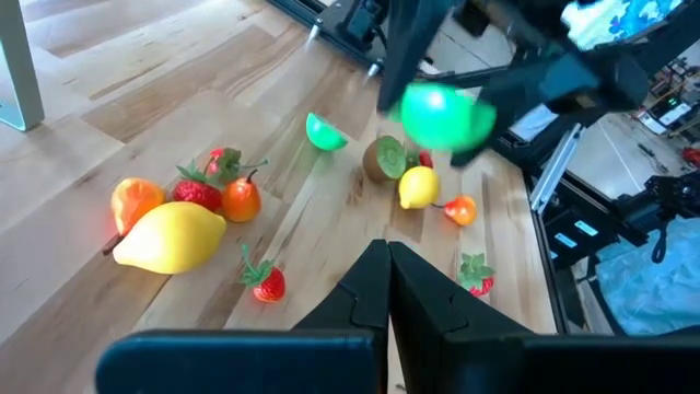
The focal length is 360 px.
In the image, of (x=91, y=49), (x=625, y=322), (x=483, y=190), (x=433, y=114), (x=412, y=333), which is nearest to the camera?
(x=412, y=333)

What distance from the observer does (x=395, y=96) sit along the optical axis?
0.168m

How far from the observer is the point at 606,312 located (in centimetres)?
194.3

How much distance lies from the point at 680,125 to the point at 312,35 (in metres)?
3.769

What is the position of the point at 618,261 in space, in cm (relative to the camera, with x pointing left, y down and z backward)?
(-153.7, 35.2, -201.8)

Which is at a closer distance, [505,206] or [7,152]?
[7,152]

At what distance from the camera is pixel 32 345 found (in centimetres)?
17.1

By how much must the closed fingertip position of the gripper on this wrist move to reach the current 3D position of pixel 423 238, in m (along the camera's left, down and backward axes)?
(-0.065, 0.021, -0.260)

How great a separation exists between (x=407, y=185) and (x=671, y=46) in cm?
39.8

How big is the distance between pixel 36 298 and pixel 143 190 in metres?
0.076

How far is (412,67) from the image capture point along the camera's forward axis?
165mm

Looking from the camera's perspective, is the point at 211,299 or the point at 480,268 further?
the point at 480,268

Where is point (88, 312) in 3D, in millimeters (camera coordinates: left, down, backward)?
(143, 61, -190)

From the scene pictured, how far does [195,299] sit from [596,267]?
2.517 m

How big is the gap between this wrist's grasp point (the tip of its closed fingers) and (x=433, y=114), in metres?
0.082

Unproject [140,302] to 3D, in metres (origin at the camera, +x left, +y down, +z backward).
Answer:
(0.124, 0.060, -0.205)

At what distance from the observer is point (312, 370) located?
3.5cm

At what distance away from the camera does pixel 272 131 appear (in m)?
0.358

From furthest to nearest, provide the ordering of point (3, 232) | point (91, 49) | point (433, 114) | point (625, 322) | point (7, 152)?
point (625, 322) > point (91, 49) > point (7, 152) > point (3, 232) > point (433, 114)

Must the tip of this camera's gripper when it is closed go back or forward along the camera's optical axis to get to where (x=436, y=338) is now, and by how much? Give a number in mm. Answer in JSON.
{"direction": "back", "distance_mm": 50}

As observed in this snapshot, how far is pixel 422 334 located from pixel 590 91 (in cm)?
18.2

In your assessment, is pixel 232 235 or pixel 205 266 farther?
pixel 232 235

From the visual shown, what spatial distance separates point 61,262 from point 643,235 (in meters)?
0.820

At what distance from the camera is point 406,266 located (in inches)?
3.35

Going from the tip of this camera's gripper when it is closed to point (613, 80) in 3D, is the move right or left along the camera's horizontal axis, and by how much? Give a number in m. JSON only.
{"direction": "right", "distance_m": 0.123}

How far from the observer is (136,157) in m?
0.264

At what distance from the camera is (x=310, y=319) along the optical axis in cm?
6.2
